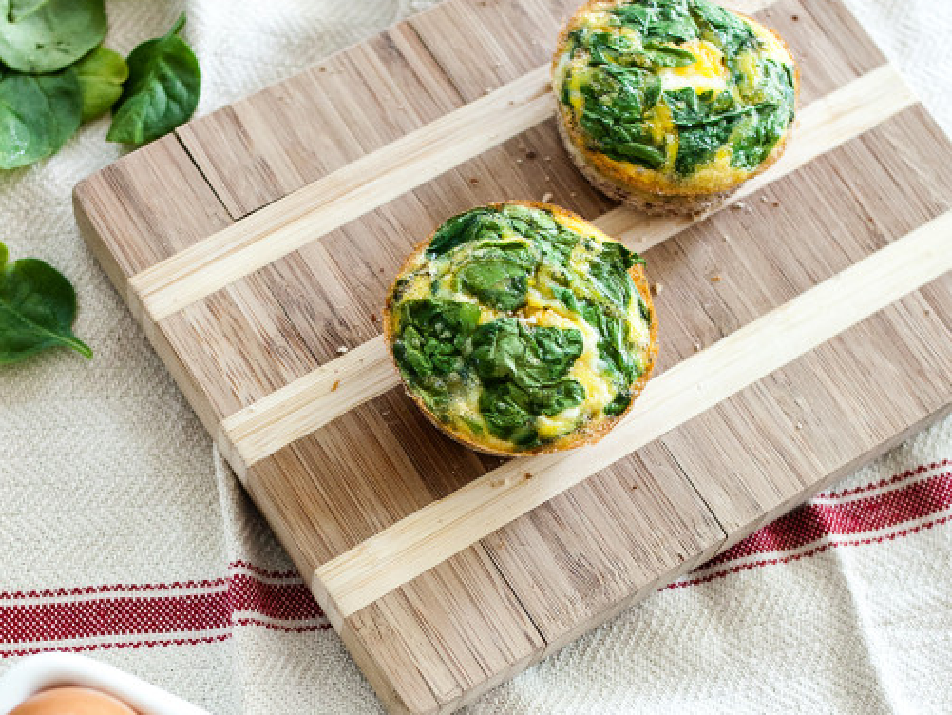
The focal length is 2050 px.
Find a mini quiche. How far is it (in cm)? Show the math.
Location: (521, 328)
Endpoints: (386, 303), (656, 352)
Size in the image = √((656 − 386)² + (352 − 303)²) = 274 px
Physical size ≈ 7.1 cm
Distance = focal length × physical size / size in the image = 2050 × 7.1 / 274 = 53.1 cm
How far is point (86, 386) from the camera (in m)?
0.578
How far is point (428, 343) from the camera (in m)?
0.528
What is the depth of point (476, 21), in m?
0.583
